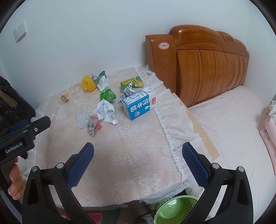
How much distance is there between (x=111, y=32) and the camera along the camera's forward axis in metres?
0.391

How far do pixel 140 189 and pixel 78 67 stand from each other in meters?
0.595

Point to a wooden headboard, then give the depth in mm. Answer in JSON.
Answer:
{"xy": [207, 65], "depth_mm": 525}

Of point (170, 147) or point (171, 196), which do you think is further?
point (171, 196)

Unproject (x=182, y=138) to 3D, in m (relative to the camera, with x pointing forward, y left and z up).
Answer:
(0.268, -0.123, -0.067)

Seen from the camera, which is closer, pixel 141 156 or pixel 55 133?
pixel 141 156

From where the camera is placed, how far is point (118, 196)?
0.654 feet

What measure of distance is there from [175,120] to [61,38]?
0.611 m

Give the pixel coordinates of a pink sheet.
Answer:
(232, 138)

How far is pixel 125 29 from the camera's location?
1.305ft

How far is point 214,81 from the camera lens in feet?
2.038

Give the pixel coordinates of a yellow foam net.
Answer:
(87,83)

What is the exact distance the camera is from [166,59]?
1.543 ft

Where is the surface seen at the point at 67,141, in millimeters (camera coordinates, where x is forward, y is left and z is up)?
(309, 250, -100)

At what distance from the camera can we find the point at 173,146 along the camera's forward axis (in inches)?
10.48

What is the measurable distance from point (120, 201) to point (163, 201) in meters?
0.379

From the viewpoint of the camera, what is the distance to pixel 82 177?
0.757ft

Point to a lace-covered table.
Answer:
(130, 155)

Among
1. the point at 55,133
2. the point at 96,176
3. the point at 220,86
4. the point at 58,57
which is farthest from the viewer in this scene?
the point at 220,86

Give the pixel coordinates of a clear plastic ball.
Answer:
(82, 119)

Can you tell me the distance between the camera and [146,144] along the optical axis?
0.286 m

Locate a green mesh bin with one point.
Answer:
(176, 210)

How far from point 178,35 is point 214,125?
0.628m
